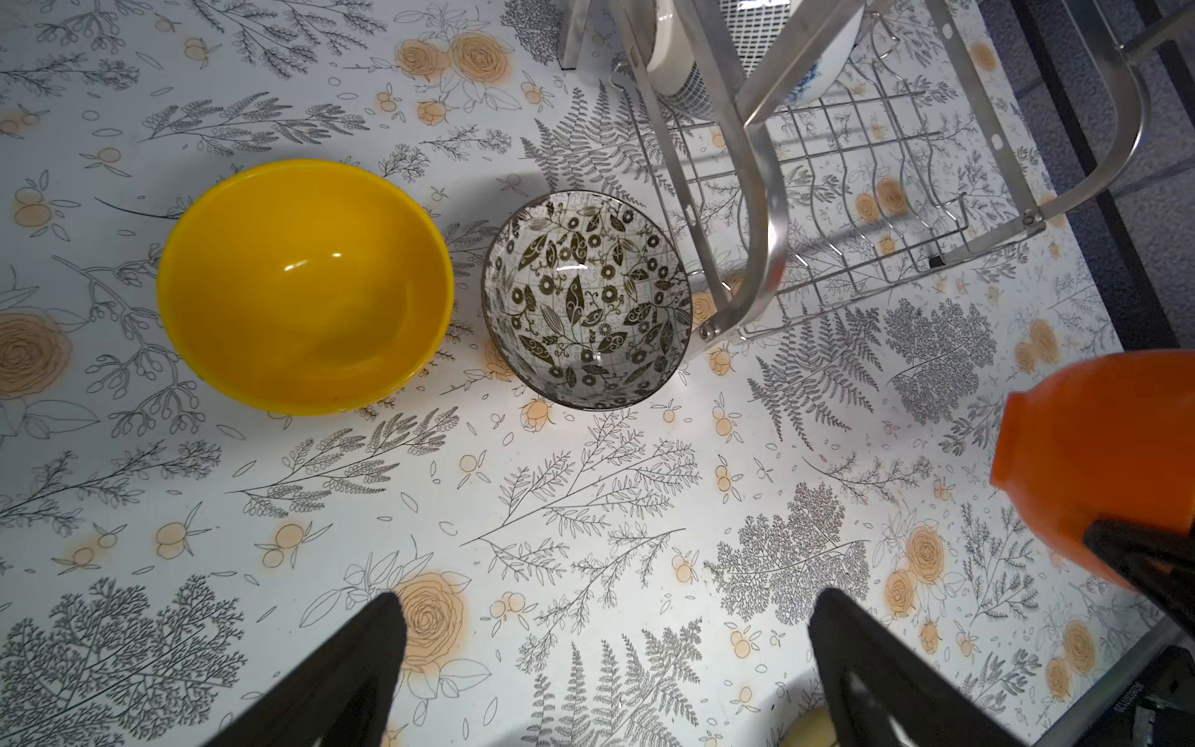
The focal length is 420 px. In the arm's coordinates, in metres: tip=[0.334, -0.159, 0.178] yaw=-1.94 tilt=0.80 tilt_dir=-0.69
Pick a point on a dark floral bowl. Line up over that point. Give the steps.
Dark floral bowl: at (587, 299)
Going straight down, the gripper lands at: (517, 542)
Gap right in the picture ≈ 0.035 m
Gap up in the picture ≈ 0.141 m
Picture right, in the arm's axes = (cos(yaw), sin(yaw)) = (cos(-1.94), sin(-1.94)) = (-0.361, -0.933)
Picture up, in the arm's axes = (-sin(yaw), cos(yaw)) = (0.933, -0.361)
Move = gap right · picture right + gap up · picture up = 0.035 · (-0.361, -0.933) + 0.141 · (0.933, -0.361) = (0.119, -0.084) m
Target = tip + move = (0.334, -0.159) + (0.119, -0.084) = (0.453, -0.243) m
Length of the move = √(0.119² + (-0.084)²) = 0.146 m
Lined up already (within 0.02 m)? 0.146 ≥ 0.02, so no
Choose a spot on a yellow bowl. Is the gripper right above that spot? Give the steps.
Yellow bowl: at (304, 276)
Going straight down, the gripper lands at: (517, 542)
Gap right in the picture ≈ -0.120 m
Gap up in the picture ≈ 0.127 m
Picture right, in the arm's axes = (cos(yaw), sin(yaw)) = (cos(-1.94), sin(-1.94)) = (-0.361, -0.933)
Picture up, in the arm's axes = (-sin(yaw), cos(yaw)) = (0.933, -0.361)
Move = gap right · picture right + gap up · picture up = -0.120 · (-0.361, -0.933) + 0.127 · (0.933, -0.361) = (0.162, 0.066) m
Target = tip + move = (0.334, -0.159) + (0.162, 0.066) = (0.496, -0.093) m
Length of the move = √(0.162² + 0.066²) = 0.175 m
Lined up (within 0.02 m)? 0.175 ≥ 0.02, so no
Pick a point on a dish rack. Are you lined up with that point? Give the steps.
Dish rack: at (819, 266)
Going straight down, the gripper lands at: (517, 542)
Gap right in the picture ≈ 0.245 m
Gap up in the picture ≈ 0.204 m
Picture right, in the arm's axes = (cos(yaw), sin(yaw)) = (cos(-1.94), sin(-1.94)) = (-0.361, -0.933)
Picture up, in the arm's axes = (-sin(yaw), cos(yaw)) = (0.933, -0.361)
Move = gap right · picture right + gap up · picture up = 0.245 · (-0.361, -0.933) + 0.204 · (0.933, -0.361) = (0.102, -0.302) m
Target = tip + move = (0.334, -0.159) + (0.102, -0.302) = (0.436, -0.461) m
Length of the move = √(0.102² + (-0.302)²) = 0.319 m
Lined up (within 0.02 m)? 0.319 ≥ 0.02, so no
